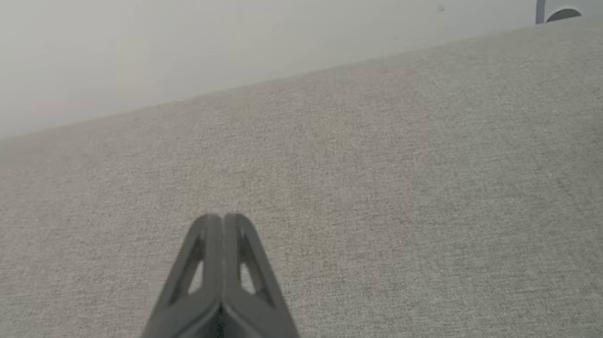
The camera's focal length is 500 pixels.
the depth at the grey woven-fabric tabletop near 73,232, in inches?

Approx. 11.6 inches

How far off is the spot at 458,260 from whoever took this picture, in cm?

Approx. 23.8 centimeters

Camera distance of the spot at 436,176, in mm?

Approx. 280 millimeters

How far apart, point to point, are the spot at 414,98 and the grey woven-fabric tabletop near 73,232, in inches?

Approx. 9.3 inches

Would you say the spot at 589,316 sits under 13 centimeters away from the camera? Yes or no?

No

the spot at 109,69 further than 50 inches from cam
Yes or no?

No

